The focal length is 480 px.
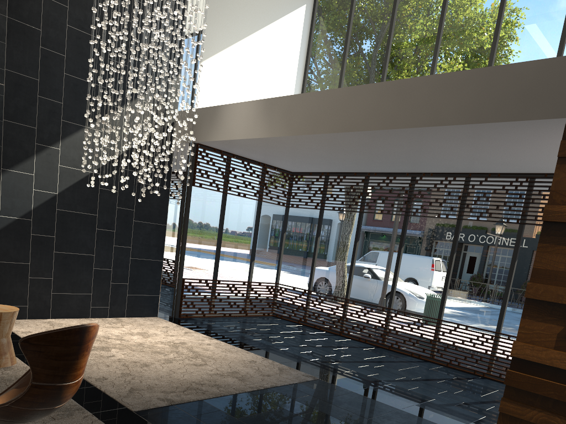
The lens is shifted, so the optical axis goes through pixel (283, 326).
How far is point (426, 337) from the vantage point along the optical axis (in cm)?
735

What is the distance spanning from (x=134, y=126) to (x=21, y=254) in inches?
85.8

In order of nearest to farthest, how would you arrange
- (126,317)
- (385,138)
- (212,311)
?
(385,138) → (126,317) → (212,311)

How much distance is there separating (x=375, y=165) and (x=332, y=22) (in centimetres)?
318

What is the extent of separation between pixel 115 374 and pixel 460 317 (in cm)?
488

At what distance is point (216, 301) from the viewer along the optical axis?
8386 millimetres

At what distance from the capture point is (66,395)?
2.48 meters

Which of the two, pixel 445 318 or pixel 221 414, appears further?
pixel 445 318

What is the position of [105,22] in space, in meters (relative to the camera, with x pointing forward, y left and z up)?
(5.48, 2.04, 3.49)

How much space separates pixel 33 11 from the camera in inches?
220

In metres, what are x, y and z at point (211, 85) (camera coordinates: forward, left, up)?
(7.49, 1.12, 3.79)

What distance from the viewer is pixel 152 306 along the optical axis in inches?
299

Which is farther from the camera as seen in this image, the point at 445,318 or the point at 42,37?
the point at 445,318

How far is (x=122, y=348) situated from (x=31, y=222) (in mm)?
2132

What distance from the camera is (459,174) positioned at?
22.6 feet

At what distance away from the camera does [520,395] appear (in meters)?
1.50

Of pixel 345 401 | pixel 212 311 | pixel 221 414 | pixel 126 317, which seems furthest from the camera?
pixel 212 311

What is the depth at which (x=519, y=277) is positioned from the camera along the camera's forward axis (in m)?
6.41

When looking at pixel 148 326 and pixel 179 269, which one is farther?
pixel 179 269

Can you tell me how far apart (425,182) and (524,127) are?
2935 millimetres

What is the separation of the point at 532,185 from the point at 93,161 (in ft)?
18.0

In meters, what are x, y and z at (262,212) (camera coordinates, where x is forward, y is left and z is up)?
(8.84, 0.38, 2.12)

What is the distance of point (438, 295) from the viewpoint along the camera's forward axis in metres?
7.19
